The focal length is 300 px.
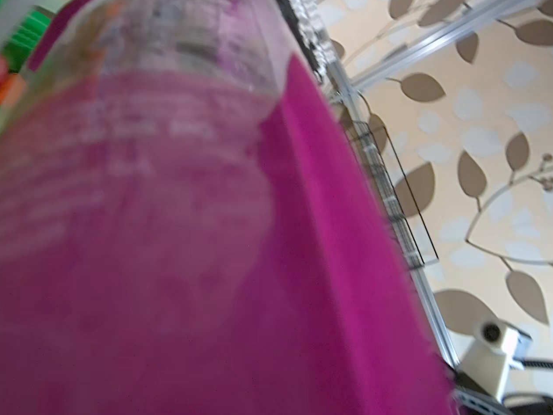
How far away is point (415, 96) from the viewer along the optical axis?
808 mm

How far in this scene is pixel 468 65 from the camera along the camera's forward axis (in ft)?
2.50

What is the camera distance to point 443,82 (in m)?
0.78

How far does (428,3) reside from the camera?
2.210ft

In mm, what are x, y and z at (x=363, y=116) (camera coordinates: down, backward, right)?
(-246, -858, 246)

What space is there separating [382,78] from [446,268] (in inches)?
19.82

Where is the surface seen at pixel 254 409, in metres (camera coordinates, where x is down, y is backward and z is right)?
(0.041, -0.065, -0.005)

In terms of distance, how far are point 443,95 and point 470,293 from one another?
0.46 metres

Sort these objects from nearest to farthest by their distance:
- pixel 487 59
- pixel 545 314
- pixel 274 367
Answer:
1. pixel 274 367
2. pixel 545 314
3. pixel 487 59

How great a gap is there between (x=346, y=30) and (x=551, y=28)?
1.511ft

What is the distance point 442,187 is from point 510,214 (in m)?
0.14

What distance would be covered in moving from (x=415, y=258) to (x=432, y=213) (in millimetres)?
116

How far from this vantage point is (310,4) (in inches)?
15.10

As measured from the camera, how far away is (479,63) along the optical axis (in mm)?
751

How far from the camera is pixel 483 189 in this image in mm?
727

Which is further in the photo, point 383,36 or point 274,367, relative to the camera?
point 383,36

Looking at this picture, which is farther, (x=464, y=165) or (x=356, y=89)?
(x=356, y=89)

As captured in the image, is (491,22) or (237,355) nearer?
(237,355)

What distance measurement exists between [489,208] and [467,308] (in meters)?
0.22

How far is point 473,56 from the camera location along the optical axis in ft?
2.48

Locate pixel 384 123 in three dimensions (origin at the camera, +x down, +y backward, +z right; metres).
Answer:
(-0.221, -0.836, 0.298)

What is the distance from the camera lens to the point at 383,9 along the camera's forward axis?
0.65m

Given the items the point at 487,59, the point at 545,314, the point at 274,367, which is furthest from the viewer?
the point at 487,59
